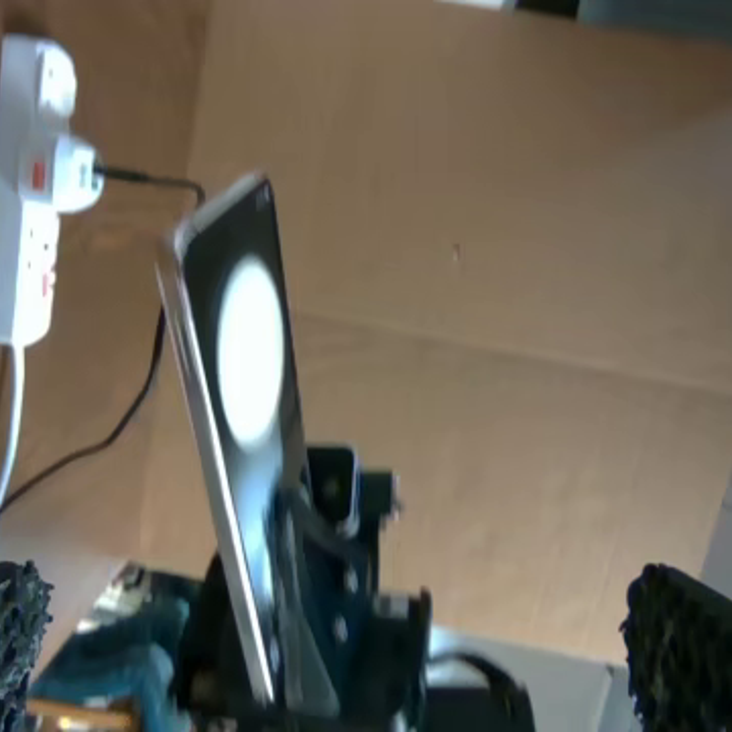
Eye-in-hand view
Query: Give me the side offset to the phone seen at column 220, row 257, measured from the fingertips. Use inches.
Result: Approximately 1.2in left.
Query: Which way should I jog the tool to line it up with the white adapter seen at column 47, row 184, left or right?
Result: Left, as far as I can tell.
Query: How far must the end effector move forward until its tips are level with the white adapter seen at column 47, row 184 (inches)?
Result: 14.3in forward.
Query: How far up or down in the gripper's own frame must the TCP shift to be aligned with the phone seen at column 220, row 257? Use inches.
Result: Move the gripper 0.8in up.
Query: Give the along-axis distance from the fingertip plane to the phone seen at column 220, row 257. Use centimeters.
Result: Something like 9.8cm.
